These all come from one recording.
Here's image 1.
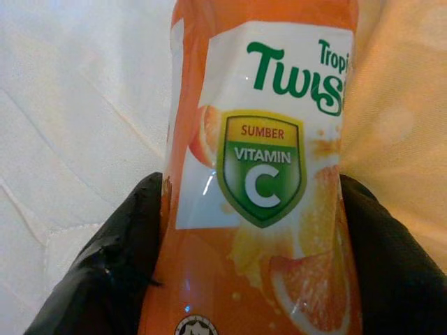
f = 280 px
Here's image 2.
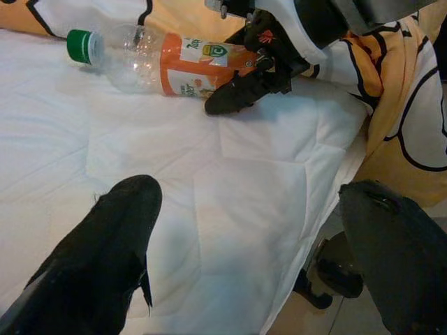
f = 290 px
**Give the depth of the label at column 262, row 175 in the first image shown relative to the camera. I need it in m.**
0.064 metres

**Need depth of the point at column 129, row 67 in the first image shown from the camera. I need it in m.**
0.117 metres

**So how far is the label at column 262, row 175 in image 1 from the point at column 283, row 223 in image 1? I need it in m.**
0.012 metres

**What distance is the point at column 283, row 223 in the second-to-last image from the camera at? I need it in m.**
0.064 metres

